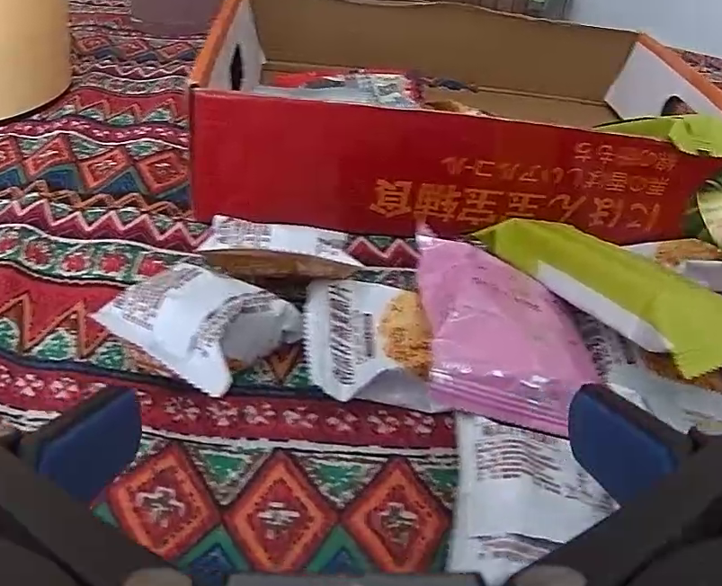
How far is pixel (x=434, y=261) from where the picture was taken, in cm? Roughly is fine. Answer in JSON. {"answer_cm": 26}
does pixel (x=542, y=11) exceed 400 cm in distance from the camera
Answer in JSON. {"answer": false}
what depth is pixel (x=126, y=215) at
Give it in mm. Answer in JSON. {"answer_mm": 319}
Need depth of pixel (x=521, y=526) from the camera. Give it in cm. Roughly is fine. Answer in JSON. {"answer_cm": 19}
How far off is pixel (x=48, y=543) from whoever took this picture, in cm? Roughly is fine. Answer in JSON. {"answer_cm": 7}
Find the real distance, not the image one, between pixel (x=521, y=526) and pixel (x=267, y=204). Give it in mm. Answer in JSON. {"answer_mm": 194}
